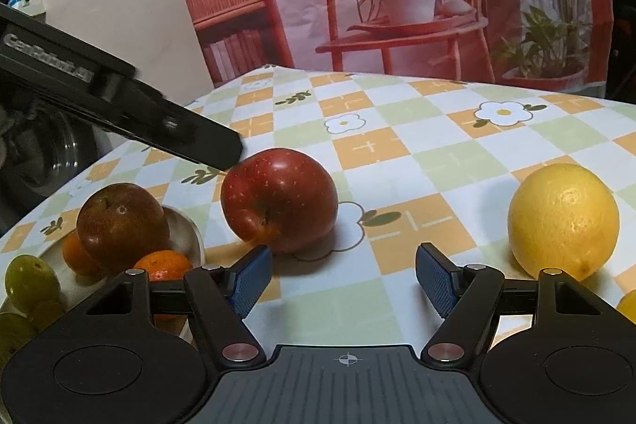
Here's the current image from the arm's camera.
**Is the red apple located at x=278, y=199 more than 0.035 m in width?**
yep

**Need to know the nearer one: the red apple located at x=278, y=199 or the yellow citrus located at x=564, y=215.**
yellow citrus

